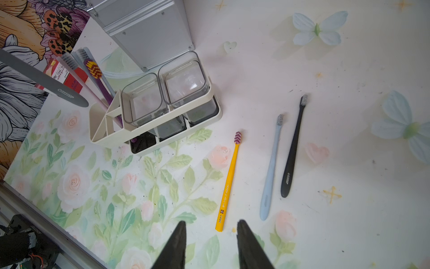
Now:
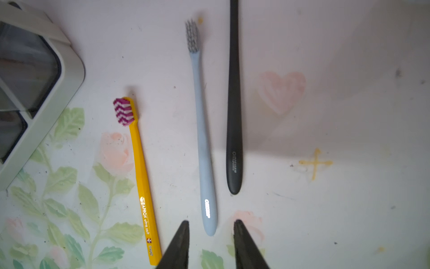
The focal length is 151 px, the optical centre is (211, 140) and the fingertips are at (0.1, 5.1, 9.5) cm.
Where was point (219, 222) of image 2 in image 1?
[269, 214]
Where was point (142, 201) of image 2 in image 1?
[227, 186]
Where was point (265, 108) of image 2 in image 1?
[308, 158]
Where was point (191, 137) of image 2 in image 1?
[265, 160]
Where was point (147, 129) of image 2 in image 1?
[242, 150]
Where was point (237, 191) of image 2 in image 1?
[285, 197]
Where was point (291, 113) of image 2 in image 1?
[320, 164]
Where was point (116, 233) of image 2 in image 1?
[197, 204]
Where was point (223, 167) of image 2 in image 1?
[280, 180]
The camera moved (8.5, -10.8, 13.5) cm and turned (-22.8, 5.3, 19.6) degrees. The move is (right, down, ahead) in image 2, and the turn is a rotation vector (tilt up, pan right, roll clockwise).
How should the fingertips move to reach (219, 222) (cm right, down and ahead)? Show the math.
Same point in image 1: (269, 214)
Lens distortion: small
With the camera's turn undone = (269, 214) rotated by (22.8, -5.3, -19.6) degrees = (259, 130)
Shift in y = 130 - 222 = -92 px
Pixels from centre = 130 - 140 = -10 px
Depth = (focal length × move down - pixels from centre × move ahead) / shift = (151 × (-10.8) - (-10) × 13.5) / (-92) = (-1630.8 - (-135)) / (-92) = -1495.8 / (-92) = 16.3 cm
Right of the camera ≈ 0.9 cm
Down from the camera ≈ 8.3 cm
From the fingertips = (right, down, depth) - fingertips = (0.9, 8.3, 16.3) - (0.1, 5.1, 9.5) = (0.8, 3.2, 6.8) cm
Between the fingers? no
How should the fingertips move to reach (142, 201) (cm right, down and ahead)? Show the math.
Same point in image 1: (227, 186)
Lens distortion: small
With the camera's turn undone = (227, 186) rotated by (22.8, -5.3, -19.6) degrees = (217, 120)
Shift in y = 120 - 201 = -81 px
Pixels from centre = 120 - 140 = -20 px
Depth = (focal length × move down - pixels from centre × move ahead) / shift = (151 × (-10.8) - (-20) × 13.5) / (-81) = (-1630.8 - (-270)) / (-81) = -1360.8 / (-81) = 16.8 cm
Right of the camera ≈ -7.6 cm
Down from the camera ≈ 6.3 cm
From the fingertips = (right, down, depth) - fingertips = (-7.6, 6.3, 16.8) - (0.1, 5.1, 9.5) = (-7.7, 1.2, 7.3) cm
Between the fingers? no
